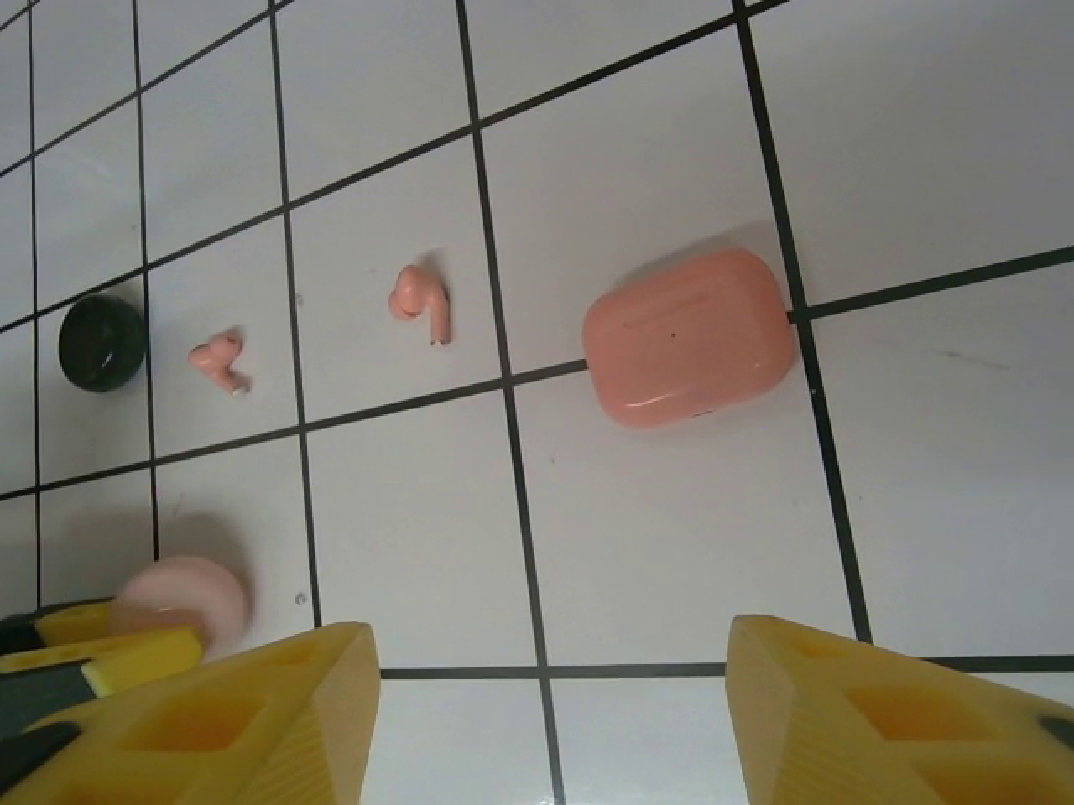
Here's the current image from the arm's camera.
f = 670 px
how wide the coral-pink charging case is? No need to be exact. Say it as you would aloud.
Six centimetres
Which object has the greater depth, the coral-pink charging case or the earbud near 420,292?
The earbud
